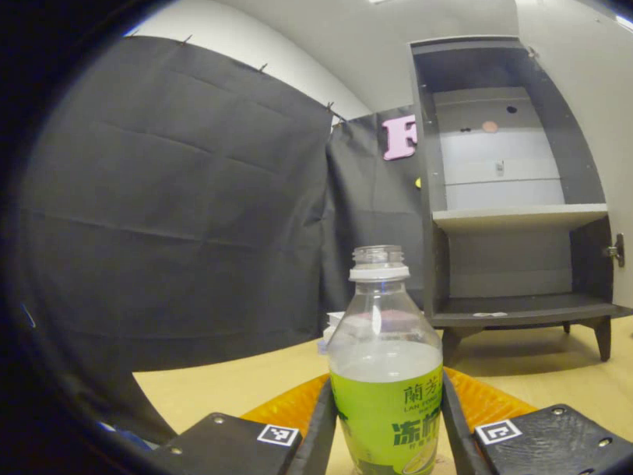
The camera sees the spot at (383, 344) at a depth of 102 millimeters.
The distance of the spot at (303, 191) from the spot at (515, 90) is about 1143 millimeters.
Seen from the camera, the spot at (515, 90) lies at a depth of 552 millimeters.
